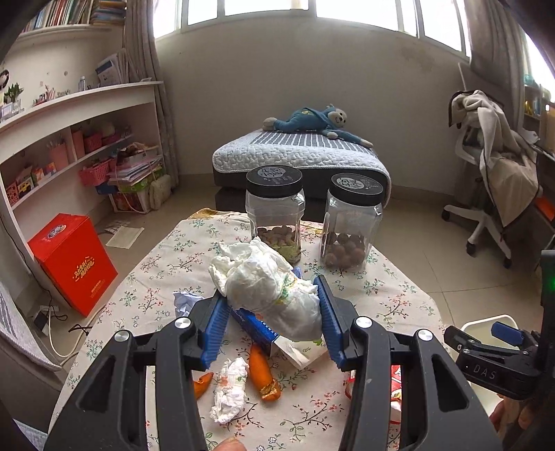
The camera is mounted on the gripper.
Compare point column 299, row 247 with point column 265, row 221: which one is closer to the camera? Answer in a sentence.
Point column 265, row 221 is closer to the camera.
Is point column 299, row 375 nearer to the point the photo was taken from than the crumpled white tissue wad @ column 271, row 284? Reply YES or NO.
NO
Could you estimate how far point column 264, row 167 is from the camera? Tell me briefly.
36.7 cm.
